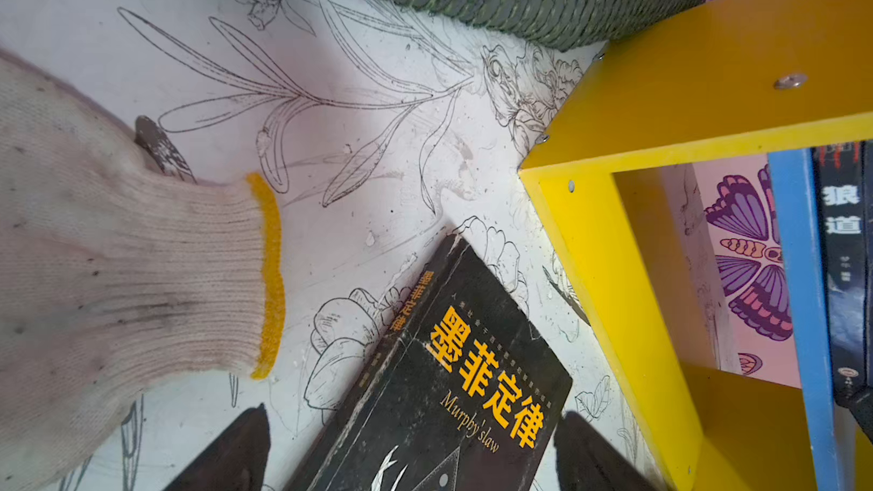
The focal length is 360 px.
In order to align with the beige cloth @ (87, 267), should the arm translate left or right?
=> Left
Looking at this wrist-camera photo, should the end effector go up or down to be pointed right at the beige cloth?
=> Up
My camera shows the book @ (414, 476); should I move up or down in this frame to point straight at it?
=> Down
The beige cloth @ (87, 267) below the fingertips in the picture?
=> No
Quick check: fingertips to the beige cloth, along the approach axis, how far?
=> 3.7cm
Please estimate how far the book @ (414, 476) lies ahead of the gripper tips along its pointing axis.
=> 5.1cm
